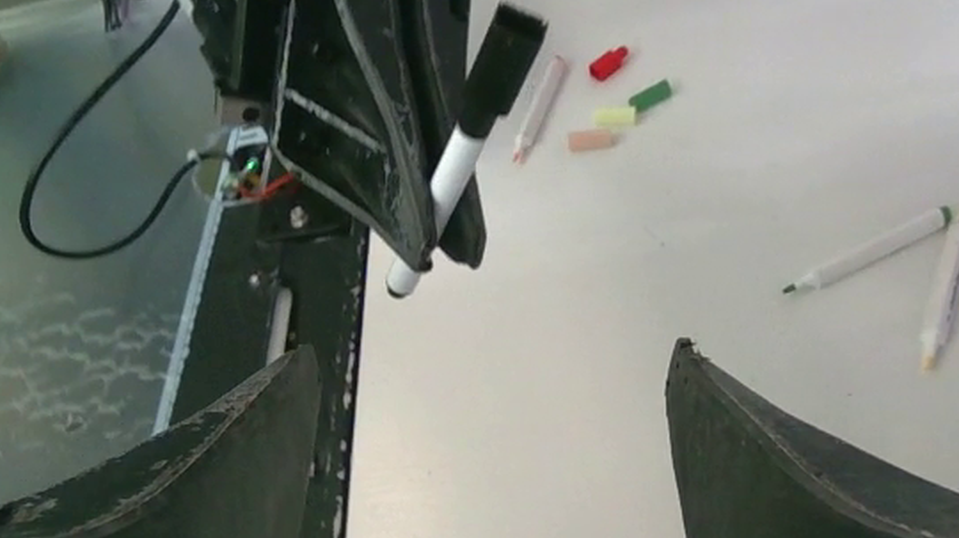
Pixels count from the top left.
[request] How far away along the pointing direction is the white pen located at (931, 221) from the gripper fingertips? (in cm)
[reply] Approximately 23.0 centimeters.
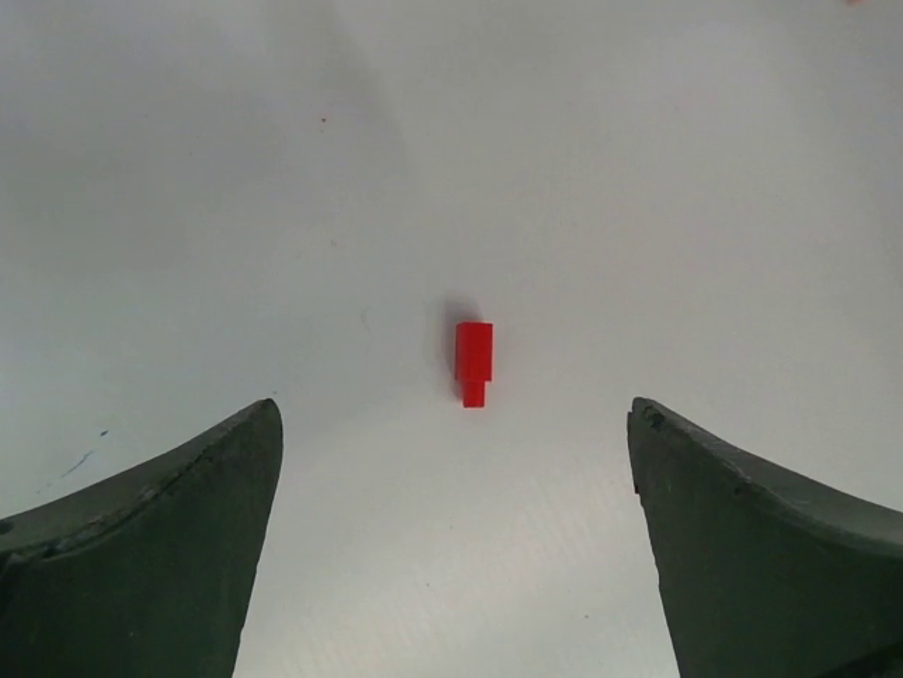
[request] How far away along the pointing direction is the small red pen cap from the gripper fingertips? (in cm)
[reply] Approximately 7.4 centimeters.
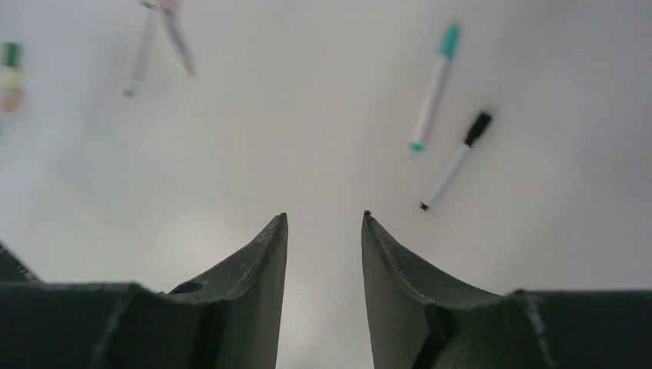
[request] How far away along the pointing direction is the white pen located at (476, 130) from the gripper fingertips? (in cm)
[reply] Approximately 14.9 centimeters.
